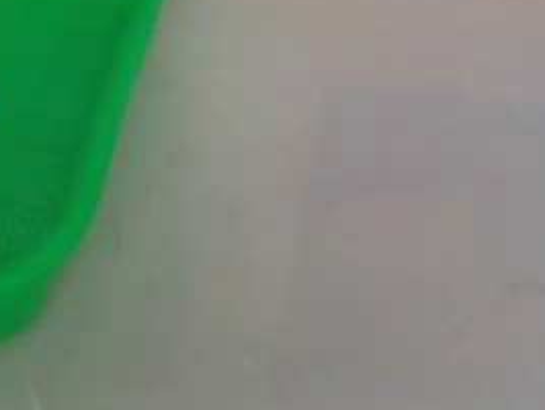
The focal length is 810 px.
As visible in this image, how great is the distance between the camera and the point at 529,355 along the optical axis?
43.3cm

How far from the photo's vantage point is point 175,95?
1.752ft

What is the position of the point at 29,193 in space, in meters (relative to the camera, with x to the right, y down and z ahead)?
(-0.142, -0.007, 0.463)

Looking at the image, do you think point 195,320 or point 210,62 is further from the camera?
point 210,62

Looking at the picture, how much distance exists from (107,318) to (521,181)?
26.6 centimetres

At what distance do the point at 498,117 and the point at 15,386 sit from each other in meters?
0.347

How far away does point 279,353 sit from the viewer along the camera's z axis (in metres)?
0.418

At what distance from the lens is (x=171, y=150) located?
502mm

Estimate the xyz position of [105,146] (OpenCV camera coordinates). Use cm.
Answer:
(-7.9, -2.8, 37.7)

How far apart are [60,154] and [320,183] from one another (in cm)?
16.0

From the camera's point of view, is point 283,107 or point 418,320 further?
point 283,107

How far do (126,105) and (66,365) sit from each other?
0.134 meters

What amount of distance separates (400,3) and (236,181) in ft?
0.746

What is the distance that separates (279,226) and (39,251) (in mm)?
168

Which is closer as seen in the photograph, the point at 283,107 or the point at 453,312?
the point at 453,312

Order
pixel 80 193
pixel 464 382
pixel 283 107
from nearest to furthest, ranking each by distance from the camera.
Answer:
pixel 80 193, pixel 464 382, pixel 283 107

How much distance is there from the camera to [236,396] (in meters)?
0.401

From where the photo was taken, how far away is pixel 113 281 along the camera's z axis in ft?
1.430

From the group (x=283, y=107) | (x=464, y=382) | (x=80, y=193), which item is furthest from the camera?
(x=283, y=107)

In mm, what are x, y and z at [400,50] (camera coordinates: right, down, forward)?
(92, -112, 583)

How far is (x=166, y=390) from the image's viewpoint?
39.9 cm

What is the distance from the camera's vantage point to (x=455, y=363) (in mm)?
424

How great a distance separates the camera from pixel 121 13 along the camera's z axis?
0.575m
